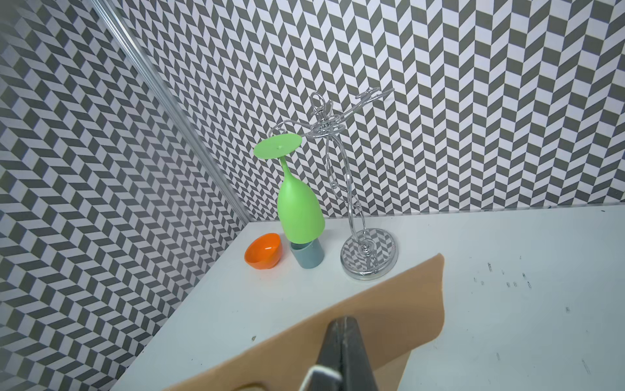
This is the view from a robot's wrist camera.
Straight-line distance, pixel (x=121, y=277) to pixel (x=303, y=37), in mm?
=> 709 mm
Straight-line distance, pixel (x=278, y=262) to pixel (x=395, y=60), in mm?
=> 551 mm
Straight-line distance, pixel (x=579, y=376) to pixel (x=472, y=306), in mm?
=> 133 mm
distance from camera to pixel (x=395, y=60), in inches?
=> 17.2 in
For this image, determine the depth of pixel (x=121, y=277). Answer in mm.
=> 565 mm
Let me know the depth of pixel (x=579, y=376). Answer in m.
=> 0.287 m
